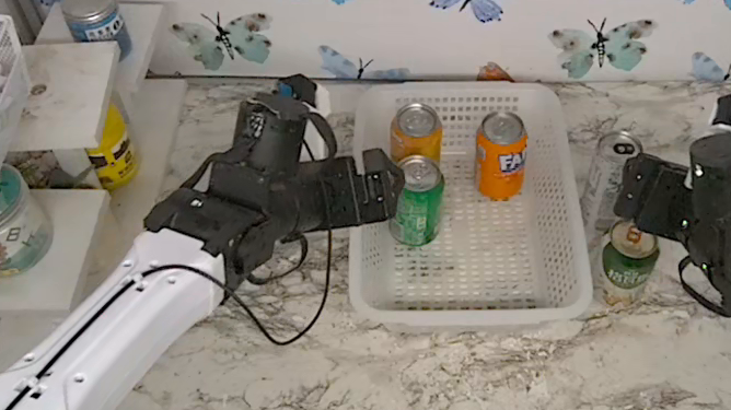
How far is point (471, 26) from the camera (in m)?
1.177
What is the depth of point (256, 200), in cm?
64.9
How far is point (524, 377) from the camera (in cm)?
93.9
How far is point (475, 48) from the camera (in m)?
1.213
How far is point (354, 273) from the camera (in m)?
0.907
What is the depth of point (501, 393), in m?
0.927
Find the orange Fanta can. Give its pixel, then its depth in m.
(501, 137), 1.016 m
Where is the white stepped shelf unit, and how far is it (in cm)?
(132, 80), 102.1 cm
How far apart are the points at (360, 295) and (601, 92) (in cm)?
53.8
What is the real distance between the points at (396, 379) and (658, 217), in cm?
35.9
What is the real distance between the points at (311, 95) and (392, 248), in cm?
32.3
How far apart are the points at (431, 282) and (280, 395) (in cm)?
22.3
